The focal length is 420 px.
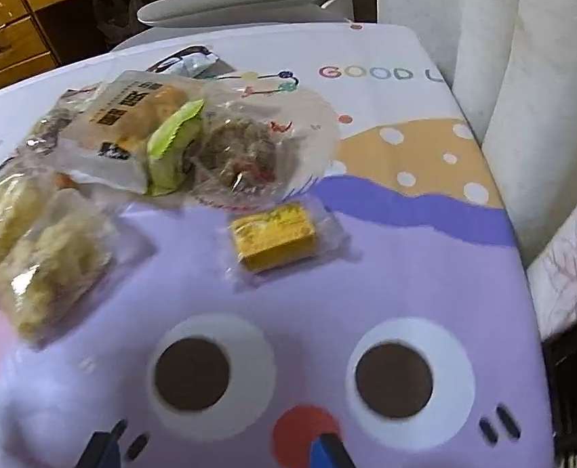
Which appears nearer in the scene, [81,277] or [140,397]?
[140,397]

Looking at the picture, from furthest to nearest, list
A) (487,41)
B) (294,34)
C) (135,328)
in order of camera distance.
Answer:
1. (294,34)
2. (487,41)
3. (135,328)

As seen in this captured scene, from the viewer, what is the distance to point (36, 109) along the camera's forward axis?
373mm

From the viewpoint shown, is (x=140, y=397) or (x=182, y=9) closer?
(x=140, y=397)

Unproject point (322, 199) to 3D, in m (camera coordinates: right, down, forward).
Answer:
(0.021, -0.022, 0.257)

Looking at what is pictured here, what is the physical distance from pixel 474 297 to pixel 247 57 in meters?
0.29

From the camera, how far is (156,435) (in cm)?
17.6

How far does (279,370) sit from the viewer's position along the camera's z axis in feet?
0.64

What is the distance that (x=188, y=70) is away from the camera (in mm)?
343

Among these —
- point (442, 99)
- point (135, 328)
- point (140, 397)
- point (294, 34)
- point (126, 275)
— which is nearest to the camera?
point (140, 397)

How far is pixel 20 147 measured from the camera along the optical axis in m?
0.29

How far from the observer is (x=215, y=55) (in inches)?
14.04

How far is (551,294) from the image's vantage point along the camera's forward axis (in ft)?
0.64

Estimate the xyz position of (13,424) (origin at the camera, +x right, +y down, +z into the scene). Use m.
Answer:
(-0.155, 0.102, 0.178)

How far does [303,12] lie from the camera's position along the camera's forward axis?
19.84 inches

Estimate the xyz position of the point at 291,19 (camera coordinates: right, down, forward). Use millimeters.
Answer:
(16, -291, 505)

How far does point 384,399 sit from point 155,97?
0.769ft

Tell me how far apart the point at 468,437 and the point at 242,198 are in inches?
7.06

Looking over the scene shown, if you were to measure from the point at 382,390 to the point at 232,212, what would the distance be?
5.40 inches

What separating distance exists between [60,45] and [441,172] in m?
1.36

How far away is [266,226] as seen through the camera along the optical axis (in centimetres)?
22.2

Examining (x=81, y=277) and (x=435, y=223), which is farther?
(x=435, y=223)

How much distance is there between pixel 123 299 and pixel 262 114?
0.575 feet
